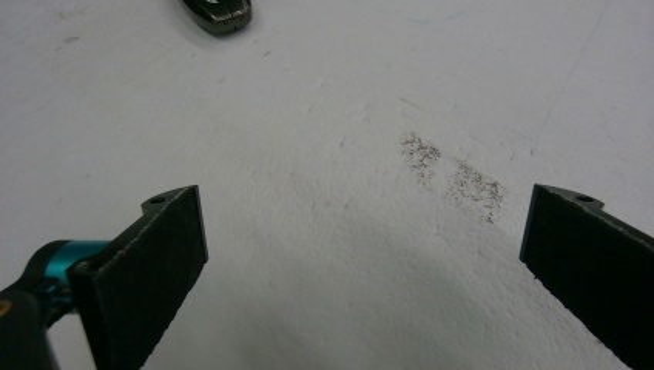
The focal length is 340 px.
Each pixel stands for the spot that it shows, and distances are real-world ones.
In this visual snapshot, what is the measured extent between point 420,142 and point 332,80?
0.196 feet

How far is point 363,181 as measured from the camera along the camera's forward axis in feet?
0.48

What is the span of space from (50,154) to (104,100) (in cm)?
3.8

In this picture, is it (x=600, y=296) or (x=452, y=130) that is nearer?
(x=600, y=296)

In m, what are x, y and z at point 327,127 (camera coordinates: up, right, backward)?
(0.028, 0.001, -0.164)

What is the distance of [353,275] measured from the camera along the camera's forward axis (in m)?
0.12

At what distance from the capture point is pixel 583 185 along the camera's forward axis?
0.468 feet

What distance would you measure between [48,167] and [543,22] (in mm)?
283

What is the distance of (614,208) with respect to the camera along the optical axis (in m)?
0.14

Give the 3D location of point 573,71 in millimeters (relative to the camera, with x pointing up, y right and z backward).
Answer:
(61, 134, -181)

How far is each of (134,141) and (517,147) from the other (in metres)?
0.18

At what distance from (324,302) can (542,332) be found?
75 mm

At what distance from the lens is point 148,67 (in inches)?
7.53

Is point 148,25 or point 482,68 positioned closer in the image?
point 482,68

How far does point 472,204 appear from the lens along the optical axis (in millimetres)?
140

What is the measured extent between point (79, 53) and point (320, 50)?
5.71 inches

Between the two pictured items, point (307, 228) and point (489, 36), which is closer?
point (307, 228)

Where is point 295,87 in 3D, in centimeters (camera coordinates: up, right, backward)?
(5.2, -1.7, -18.0)

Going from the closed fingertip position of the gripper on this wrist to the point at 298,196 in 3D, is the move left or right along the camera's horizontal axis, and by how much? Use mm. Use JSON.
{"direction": "left", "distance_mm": 21}

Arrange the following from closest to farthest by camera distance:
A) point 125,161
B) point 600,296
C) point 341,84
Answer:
point 600,296 → point 125,161 → point 341,84

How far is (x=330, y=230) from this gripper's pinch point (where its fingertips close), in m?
0.03

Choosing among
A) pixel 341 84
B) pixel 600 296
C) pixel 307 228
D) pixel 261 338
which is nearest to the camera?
pixel 600 296

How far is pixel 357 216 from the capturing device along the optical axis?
138 mm

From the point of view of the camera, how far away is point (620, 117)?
163 millimetres

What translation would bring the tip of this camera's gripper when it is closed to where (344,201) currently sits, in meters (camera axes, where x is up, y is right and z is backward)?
(-0.001, -0.001, -0.030)

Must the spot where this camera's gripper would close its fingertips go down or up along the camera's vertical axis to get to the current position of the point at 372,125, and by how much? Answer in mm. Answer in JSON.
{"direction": "up", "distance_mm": 35}

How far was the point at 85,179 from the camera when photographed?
0.15 m
